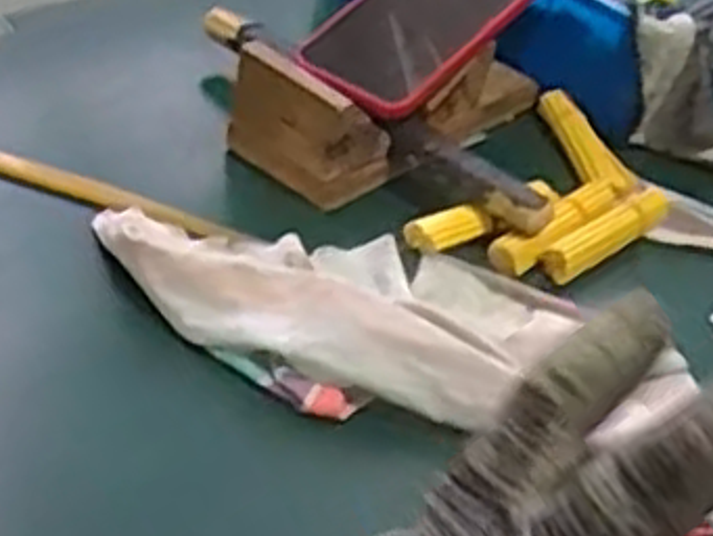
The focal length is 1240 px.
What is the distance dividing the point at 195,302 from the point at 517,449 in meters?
0.345

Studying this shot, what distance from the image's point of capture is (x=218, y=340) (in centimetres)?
57.3

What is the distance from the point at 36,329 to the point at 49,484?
9.1 cm

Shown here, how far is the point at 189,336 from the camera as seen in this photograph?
0.576 metres

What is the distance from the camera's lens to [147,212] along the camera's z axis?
641 mm

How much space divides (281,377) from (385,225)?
0.453ft

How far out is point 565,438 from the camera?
0.814ft

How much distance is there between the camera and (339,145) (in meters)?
0.672

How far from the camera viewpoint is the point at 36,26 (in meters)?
0.800

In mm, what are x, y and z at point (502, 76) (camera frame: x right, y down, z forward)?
(90, -119, 792)

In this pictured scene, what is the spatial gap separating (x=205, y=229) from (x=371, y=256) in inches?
3.46

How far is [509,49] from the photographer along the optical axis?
0.804m

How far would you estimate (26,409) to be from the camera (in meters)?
0.541

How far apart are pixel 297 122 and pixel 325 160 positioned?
0.082 feet

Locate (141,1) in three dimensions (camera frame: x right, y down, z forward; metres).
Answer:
(-0.149, -0.185, 0.851)

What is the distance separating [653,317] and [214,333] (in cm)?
34.3

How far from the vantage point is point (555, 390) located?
0.819 feet

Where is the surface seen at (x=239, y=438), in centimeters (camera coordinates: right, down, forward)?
(-5.3, 7.7, 55.7)
